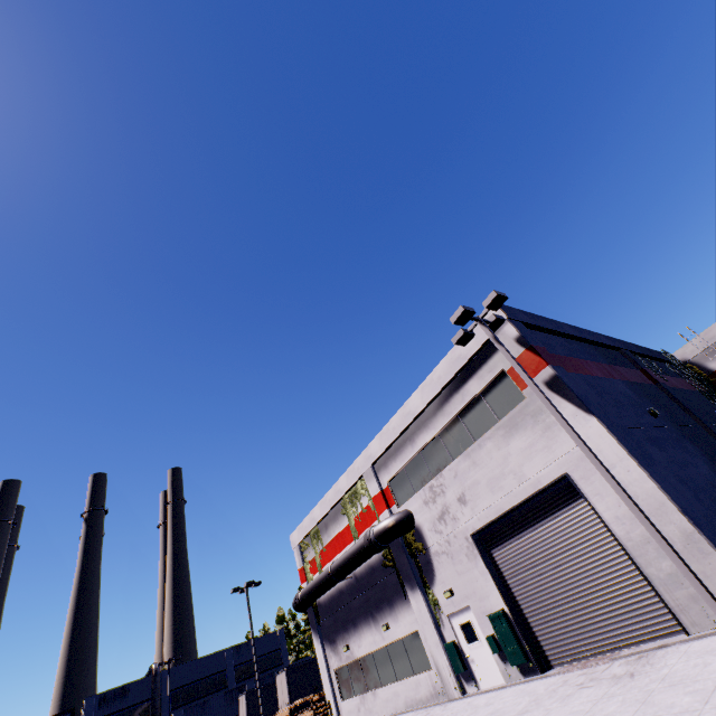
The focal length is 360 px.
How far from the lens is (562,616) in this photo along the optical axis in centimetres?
1183

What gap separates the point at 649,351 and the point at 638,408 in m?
12.1

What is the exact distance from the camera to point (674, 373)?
23.7 meters

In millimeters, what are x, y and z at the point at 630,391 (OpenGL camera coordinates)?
(11991, -1453, -15758)

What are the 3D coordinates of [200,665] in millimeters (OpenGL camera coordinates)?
(-21528, -42060, -49031)

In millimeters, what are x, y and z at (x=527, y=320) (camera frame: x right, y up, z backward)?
(7068, 1563, -14930)

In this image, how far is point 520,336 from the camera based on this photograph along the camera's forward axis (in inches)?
528

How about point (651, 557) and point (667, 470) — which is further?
point (667, 470)

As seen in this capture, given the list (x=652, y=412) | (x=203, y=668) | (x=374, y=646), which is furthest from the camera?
(x=203, y=668)

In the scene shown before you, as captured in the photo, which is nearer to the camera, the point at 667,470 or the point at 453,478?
the point at 667,470

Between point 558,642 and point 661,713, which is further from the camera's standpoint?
point 558,642

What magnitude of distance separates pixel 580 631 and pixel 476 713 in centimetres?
407

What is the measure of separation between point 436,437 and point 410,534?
4.97 metres

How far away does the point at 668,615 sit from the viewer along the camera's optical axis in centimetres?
969

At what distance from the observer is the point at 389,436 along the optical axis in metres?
18.9

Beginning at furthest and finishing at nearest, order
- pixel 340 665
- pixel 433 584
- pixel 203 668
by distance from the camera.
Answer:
pixel 203 668
pixel 340 665
pixel 433 584

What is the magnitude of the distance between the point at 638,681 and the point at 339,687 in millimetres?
19687

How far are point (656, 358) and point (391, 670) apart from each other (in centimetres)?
2429

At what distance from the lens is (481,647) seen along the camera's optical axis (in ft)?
45.4

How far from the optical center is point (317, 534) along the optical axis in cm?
2448

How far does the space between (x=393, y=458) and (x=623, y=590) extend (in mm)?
10387

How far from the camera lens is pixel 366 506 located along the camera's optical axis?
20.4 meters

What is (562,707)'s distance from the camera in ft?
26.3
